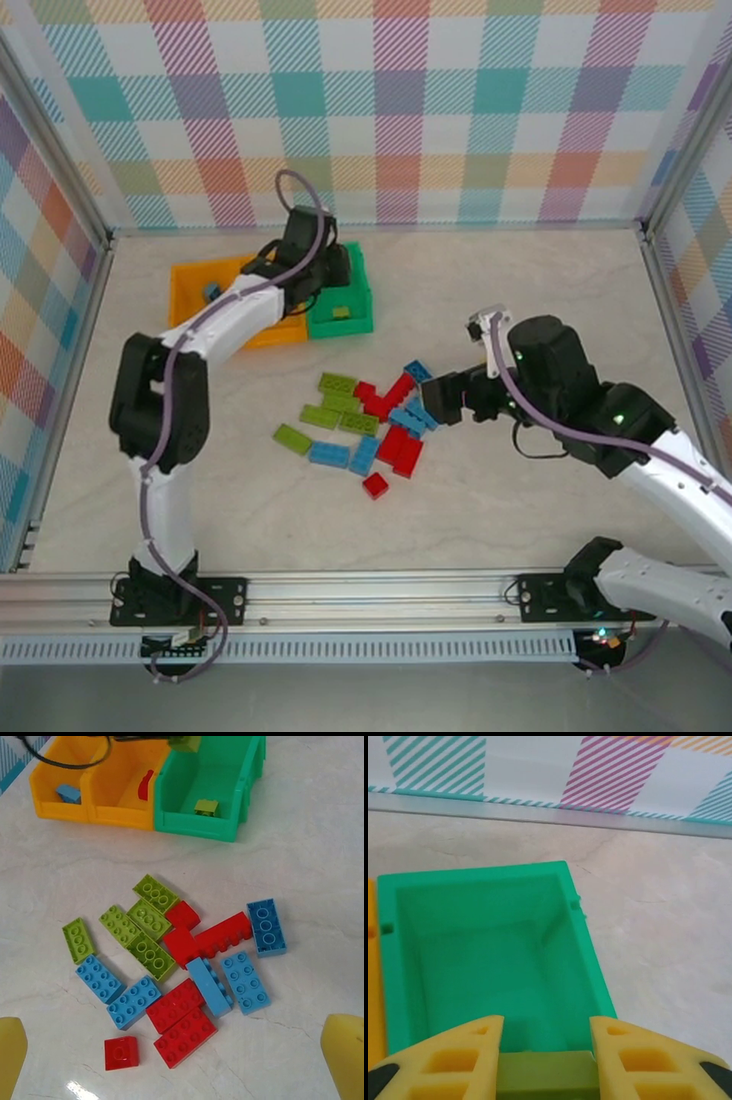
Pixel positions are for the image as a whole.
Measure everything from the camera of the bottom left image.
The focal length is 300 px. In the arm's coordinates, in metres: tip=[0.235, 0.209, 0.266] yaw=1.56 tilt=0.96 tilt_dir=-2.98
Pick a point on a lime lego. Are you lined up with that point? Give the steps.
Lime lego: pixel (206, 807)
Spot straight below the gripper: (231, 1060)
Offset right in the image ~ 0.003 m
Offset up in the image ~ 0.325 m
Image right, in the arm's axes = (cos(yaw), sin(yaw)) = (cos(1.56), sin(1.56)) = (0.011, 1.000)
Image up, in the arm's axes = (-sin(yaw), cos(yaw)) = (-1.000, 0.011)
Move = offset right * image right + offset up * image up = 0.003 * (0.011, 1.000) + 0.325 * (-1.000, 0.011) = (-0.325, 0.007) m
Goal = tip + move = (0.235, 0.209) + (-0.325, 0.007) = (-0.090, 0.216) m
Length of the move = sqrt((-0.325)**2 + 0.007**2) = 0.325 m
Lined up (within 0.02 m)? 0.325 >= 0.02, so no
